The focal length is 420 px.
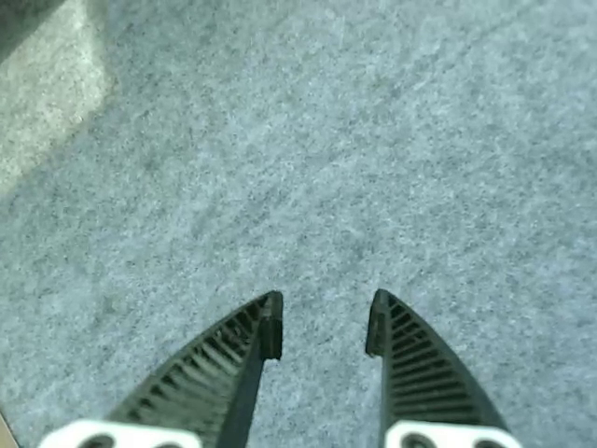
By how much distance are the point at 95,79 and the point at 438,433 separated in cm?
24.2

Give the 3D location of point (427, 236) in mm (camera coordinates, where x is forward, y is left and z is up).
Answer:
(164, -46, -5)

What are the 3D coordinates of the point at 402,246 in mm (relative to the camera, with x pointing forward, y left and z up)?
(165, -37, -9)

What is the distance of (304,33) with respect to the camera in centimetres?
20.0

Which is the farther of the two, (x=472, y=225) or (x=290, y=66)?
(x=290, y=66)

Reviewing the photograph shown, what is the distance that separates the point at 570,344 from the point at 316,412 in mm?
93

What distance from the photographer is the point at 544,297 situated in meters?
0.148

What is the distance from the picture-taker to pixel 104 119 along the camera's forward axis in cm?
22.5

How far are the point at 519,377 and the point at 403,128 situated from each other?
103 mm

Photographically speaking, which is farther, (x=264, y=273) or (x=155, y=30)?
(x=155, y=30)

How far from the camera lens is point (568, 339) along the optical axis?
14.3 cm

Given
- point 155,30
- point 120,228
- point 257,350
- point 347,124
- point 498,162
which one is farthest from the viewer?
point 155,30

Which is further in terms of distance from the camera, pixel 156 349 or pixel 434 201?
pixel 156 349

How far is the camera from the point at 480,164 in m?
0.164

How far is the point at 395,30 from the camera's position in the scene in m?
0.187

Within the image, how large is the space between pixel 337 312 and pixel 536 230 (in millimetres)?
80

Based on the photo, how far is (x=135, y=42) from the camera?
0.756ft

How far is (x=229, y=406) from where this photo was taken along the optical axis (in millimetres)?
82

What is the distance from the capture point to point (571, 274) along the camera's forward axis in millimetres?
147

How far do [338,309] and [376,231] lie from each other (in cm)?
3.5

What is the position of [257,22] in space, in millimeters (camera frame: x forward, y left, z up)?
(210, 26, 100)

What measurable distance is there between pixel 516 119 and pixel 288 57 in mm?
104

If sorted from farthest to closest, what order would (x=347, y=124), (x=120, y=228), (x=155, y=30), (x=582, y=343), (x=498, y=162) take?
(x=155, y=30) > (x=120, y=228) > (x=347, y=124) > (x=498, y=162) > (x=582, y=343)
